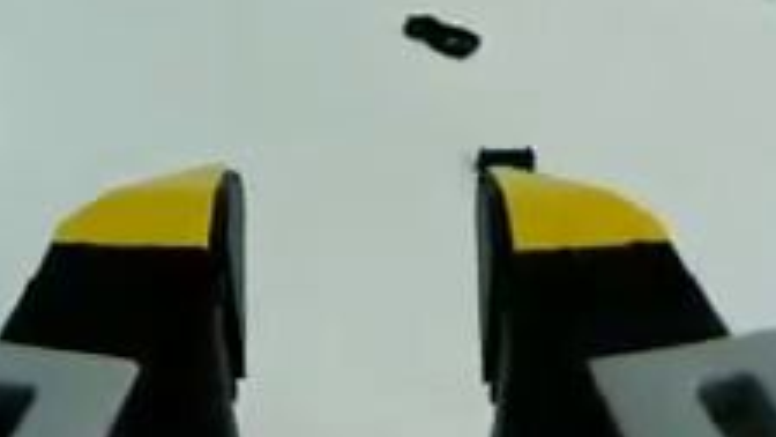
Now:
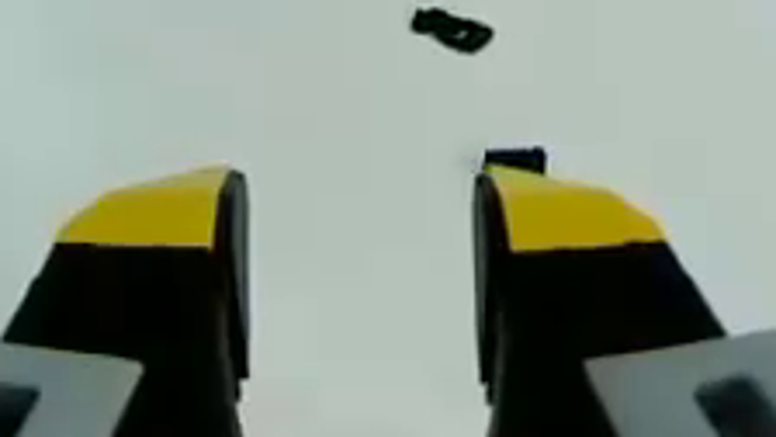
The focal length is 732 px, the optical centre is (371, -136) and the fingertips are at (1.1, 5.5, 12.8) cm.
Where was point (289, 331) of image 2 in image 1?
[283, 330]
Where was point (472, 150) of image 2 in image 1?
[467, 151]
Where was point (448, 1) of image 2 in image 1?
[438, 9]
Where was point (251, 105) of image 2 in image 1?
[239, 106]
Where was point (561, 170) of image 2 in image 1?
[555, 170]
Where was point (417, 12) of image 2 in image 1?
[408, 18]
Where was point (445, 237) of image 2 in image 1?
[442, 239]
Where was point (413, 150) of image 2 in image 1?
[405, 155]
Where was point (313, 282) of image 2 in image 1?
[308, 284]
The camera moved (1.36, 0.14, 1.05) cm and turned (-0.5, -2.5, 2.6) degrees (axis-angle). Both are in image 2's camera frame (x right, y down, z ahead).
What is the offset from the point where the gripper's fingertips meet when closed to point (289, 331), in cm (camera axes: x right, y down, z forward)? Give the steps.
Match in image 1: (283, 330)
Lens distortion: too large to triangulate
Depth by eye ≈ 14.3 cm
Right of the camera ≈ -1.9 cm
Down from the camera ≈ 10.8 cm
From the fingertips = (right, down, depth) - fingertips = (-1.9, 10.8, 14.3) - (1.1, 5.5, 12.8) = (-3.0, 5.3, 1.5) cm
If I closed now, would that point be between the fingertips? no
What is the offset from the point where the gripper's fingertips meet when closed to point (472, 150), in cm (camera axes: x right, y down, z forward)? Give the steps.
Match in image 1: (467, 151)
Lens distortion: large, but it mostly cancels out here
Corrected for the turn = (467, 151) rotated by (0.5, 2.5, -2.6) degrees = (512, 140)
Parallax in x = 512 - 472 = 40 px
Pixels from centre = 512 - 371 = 141 px
Depth = (focal length * move right - pixels from centre * move ahead) / parallax = (732 * 1.36 - 141 * 1.05) / 40 = (995.52 - 148.05) / 40 = 847.47 / 40 = 21.2 cm
Right of the camera ≈ 3.1 cm
Down from the camera ≈ 8.8 cm
From the fingertips = (right, down, depth) - fingertips = (3.1, 8.8, 21.2) - (1.1, 5.5, 12.8) = (2.0, 3.3, 8.4) cm
If I closed now, would that point be between the fingertips? no
